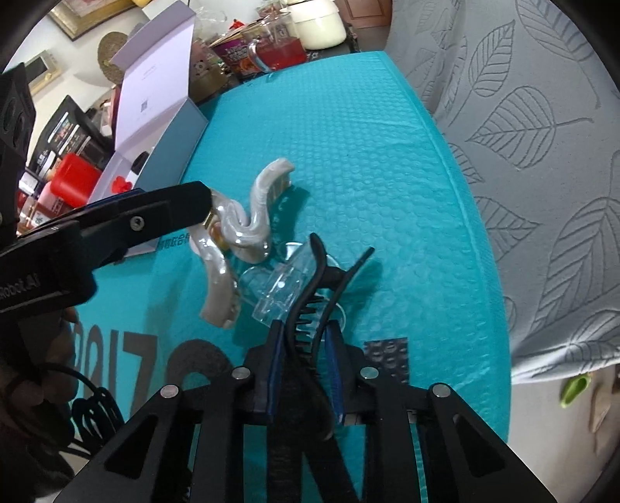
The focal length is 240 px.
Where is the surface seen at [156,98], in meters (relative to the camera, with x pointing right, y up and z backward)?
(-0.247, 0.276, -0.268)

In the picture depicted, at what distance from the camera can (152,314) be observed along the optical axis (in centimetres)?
19.3

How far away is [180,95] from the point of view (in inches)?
10.03

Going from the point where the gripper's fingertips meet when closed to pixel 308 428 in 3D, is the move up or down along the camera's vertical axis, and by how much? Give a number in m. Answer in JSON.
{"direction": "down", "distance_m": 0.061}

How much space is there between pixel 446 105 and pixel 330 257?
1.038 ft

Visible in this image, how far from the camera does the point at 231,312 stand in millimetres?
129

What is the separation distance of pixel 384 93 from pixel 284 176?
0.150m

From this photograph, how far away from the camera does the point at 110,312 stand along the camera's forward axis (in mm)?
226

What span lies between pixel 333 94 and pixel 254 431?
31.7cm

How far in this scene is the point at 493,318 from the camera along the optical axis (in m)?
0.099

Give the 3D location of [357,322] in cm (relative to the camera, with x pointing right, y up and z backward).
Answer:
(3.0, -3.3, -13.2)

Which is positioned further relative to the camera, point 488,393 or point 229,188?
point 229,188

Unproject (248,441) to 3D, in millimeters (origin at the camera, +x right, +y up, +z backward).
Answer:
(-37, -118, -123)

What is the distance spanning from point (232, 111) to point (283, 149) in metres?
0.158

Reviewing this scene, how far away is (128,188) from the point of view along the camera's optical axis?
0.977 feet

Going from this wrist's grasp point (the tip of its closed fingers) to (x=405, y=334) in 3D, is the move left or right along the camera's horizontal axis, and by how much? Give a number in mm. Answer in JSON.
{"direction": "right", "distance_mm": 54}

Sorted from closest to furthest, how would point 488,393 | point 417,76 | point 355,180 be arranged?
1. point 488,393
2. point 355,180
3. point 417,76

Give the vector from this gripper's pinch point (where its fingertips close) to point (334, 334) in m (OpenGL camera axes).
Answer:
(0.012, 0.005, 0.027)

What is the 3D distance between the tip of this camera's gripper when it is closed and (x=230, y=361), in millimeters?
64

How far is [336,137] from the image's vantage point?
18.9 centimetres

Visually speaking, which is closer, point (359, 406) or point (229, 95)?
point (359, 406)

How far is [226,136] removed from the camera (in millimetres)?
258

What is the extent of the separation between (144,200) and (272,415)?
86 millimetres

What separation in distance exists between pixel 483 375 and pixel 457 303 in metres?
0.045

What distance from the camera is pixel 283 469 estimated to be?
10.8 cm

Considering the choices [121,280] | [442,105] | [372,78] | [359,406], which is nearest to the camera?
[359,406]

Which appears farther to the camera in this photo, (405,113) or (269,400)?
(405,113)
